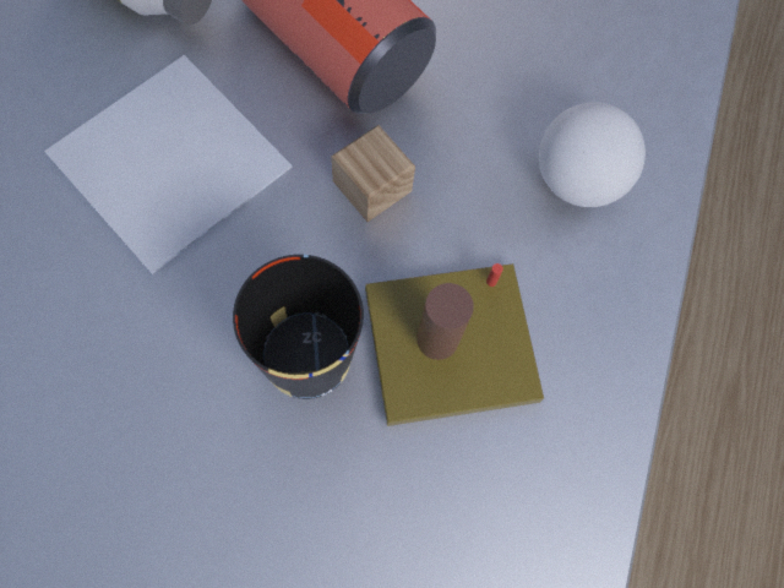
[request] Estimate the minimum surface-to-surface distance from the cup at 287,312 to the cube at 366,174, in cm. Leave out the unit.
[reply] 5.8
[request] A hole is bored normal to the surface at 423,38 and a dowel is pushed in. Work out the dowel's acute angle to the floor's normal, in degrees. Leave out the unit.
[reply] 90
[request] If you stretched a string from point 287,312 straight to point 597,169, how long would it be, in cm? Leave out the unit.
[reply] 17.7
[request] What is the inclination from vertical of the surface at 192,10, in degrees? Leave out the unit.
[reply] 0
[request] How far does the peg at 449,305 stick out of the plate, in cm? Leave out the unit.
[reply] 5.5
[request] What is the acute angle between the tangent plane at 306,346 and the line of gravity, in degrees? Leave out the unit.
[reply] 90
